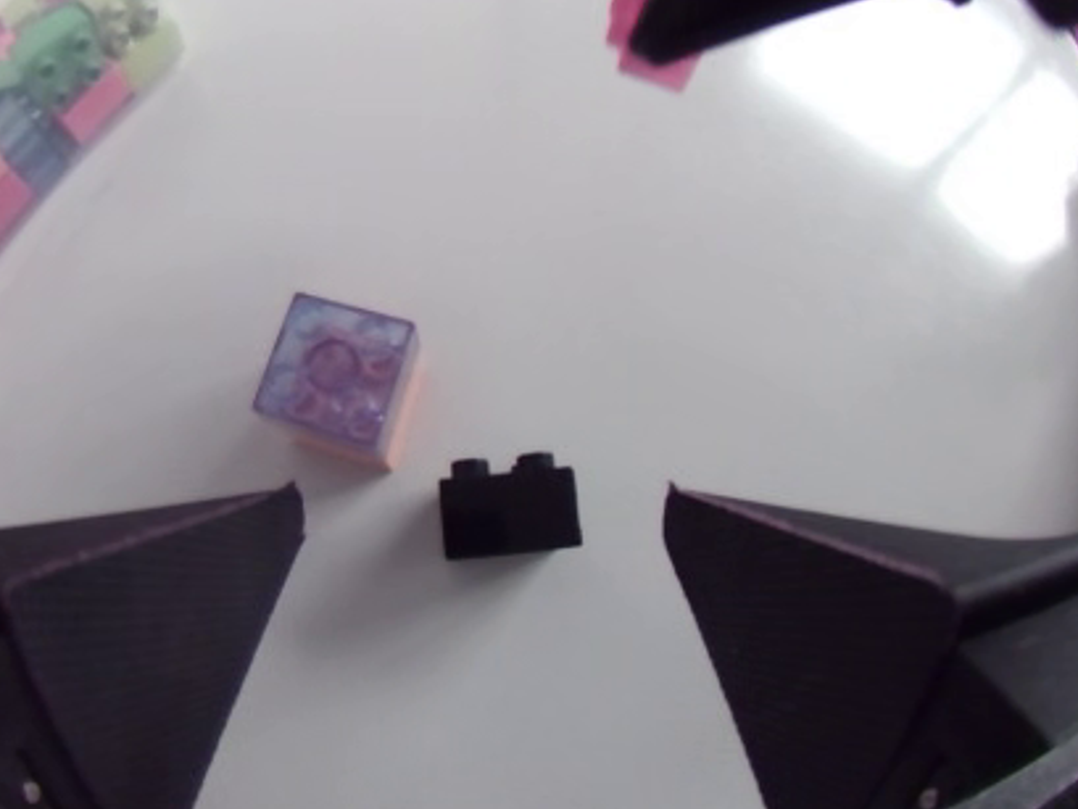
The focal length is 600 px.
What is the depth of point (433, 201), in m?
0.19
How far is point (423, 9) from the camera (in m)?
0.23
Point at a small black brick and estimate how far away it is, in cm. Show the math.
Location: (512, 509)
Opposite edges: (442, 512), (575, 498)
Span in pixels = sqrt((575 - 442)**2 + (512 - 498)**2) = 134 px
Physical span ~ 3.1 cm
Distance = focal length * physical span / span in pixels = 600 * 3.1 / 134 = 13.9 cm
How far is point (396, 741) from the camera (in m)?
0.14
